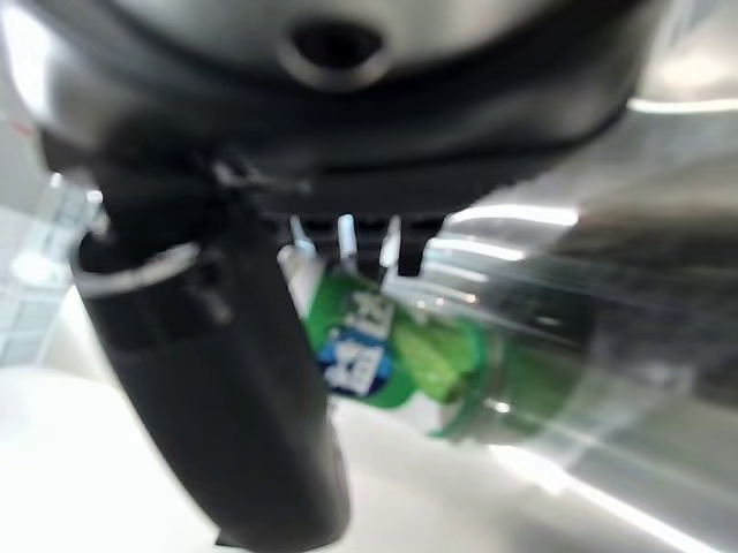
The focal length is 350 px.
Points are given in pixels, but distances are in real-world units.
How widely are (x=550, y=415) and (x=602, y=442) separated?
2.1 centimetres

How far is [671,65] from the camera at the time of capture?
0.292ft

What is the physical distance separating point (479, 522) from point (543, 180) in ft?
0.578

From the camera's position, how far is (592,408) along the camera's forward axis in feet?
0.314

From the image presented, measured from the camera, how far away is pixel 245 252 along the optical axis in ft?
0.204

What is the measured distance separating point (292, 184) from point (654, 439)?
0.458 feet

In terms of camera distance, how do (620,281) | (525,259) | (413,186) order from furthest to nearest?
(525,259)
(620,281)
(413,186)

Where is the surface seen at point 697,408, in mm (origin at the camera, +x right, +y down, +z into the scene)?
(82, 30, 86)

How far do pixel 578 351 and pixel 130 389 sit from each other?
107mm

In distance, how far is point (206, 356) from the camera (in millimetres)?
60

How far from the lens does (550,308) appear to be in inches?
4.14

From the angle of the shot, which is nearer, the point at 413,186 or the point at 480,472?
the point at 413,186

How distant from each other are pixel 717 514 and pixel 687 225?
0.309 ft

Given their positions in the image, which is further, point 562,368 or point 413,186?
point 562,368

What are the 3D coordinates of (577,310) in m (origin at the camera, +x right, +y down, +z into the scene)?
(0.060, 0.007, 0.100)

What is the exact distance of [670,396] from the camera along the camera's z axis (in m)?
0.090

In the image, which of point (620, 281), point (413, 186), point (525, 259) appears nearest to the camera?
point (413, 186)

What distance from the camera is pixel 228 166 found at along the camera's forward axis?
5.7cm

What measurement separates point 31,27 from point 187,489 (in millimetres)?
78

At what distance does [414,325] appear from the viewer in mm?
158

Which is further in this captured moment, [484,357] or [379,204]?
[484,357]

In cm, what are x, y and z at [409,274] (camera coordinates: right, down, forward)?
(1.4, -0.4, 11.4)

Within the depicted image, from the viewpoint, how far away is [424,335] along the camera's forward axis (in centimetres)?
14.5
